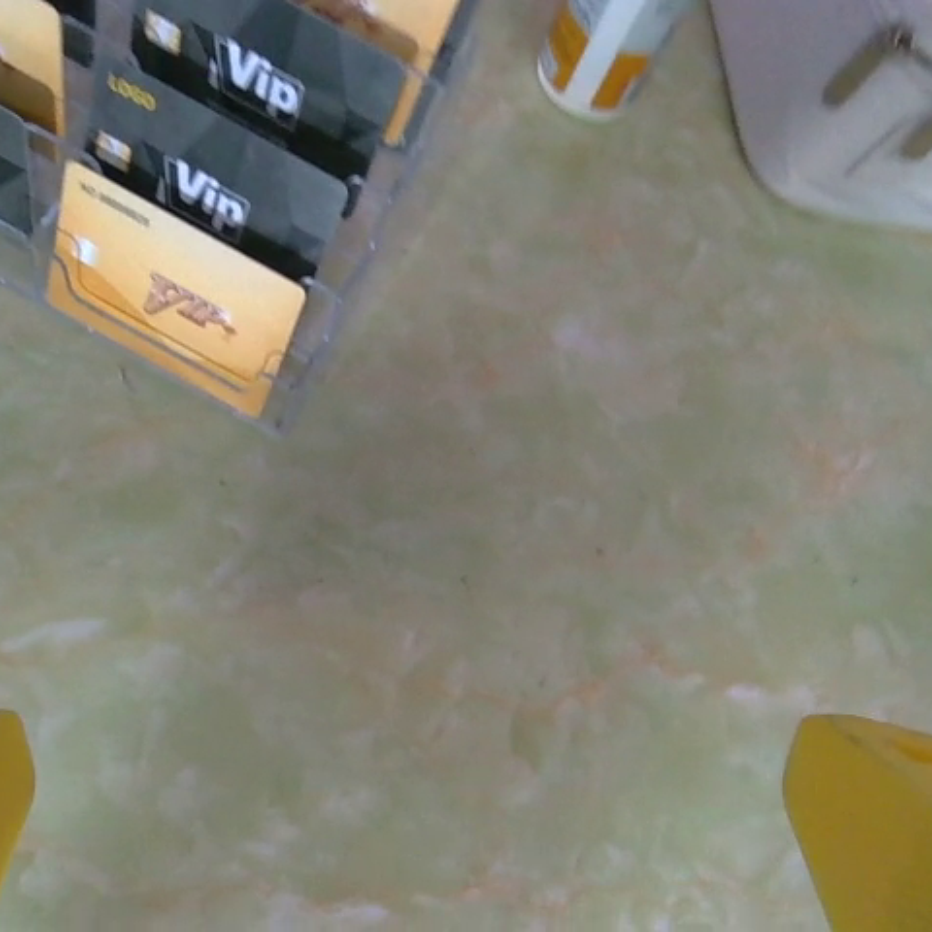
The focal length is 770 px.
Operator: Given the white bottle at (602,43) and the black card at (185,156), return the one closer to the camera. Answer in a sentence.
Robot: Checking the white bottle at (602,43) against the black card at (185,156), the one with less depth is the black card.
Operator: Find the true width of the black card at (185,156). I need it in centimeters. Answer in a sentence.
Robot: The breadth of the black card at (185,156) is about 3.6 cm.
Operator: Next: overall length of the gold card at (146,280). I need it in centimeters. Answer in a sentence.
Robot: The estimate for the length of the gold card at (146,280) is 8.6 cm.
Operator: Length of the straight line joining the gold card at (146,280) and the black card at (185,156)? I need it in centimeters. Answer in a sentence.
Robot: The gold card at (146,280) and the black card at (185,156) are 4.2 cm apart.
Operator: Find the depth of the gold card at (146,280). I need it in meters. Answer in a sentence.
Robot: Relative to the camera, the gold card at (146,280) sits at a depth of 0.250 m.
